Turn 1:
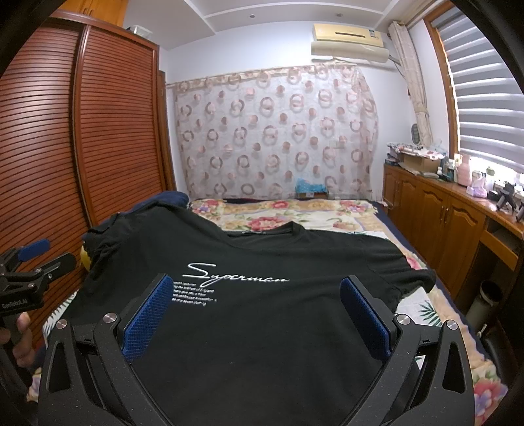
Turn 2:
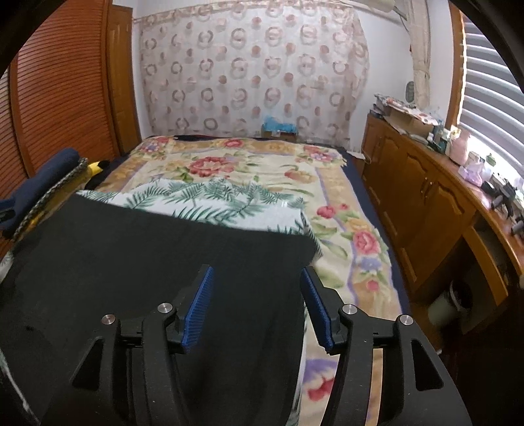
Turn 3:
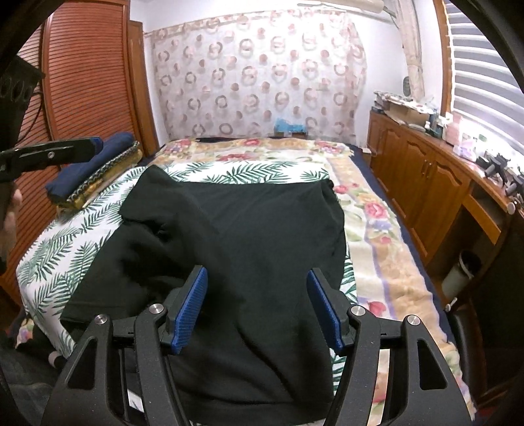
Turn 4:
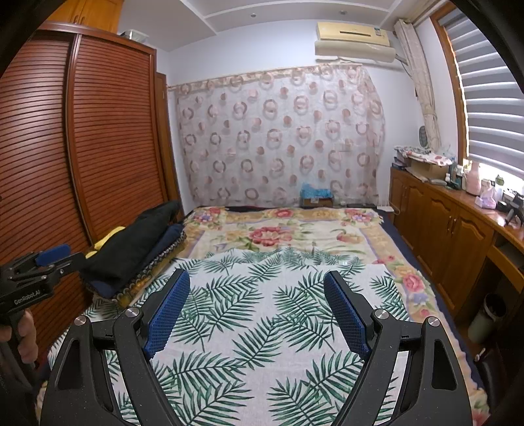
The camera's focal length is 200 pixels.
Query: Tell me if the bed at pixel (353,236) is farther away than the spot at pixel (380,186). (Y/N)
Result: N
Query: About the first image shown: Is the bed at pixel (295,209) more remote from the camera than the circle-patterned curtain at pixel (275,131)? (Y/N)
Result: N
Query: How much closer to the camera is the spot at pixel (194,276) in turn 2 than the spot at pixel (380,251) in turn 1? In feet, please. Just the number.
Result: 0.5
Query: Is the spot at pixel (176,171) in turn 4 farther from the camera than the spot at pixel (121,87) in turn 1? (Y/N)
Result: Y
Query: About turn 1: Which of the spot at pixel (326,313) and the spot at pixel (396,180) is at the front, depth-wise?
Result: spot at pixel (326,313)
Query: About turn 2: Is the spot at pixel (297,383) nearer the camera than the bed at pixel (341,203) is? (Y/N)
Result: Y
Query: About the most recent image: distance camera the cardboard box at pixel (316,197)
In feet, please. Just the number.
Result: 6.2
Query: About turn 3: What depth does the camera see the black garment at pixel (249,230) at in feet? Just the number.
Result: 0.8
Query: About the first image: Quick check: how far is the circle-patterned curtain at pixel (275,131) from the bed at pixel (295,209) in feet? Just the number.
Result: 3.3
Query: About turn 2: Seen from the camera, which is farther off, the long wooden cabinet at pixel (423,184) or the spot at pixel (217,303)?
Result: long wooden cabinet at pixel (423,184)
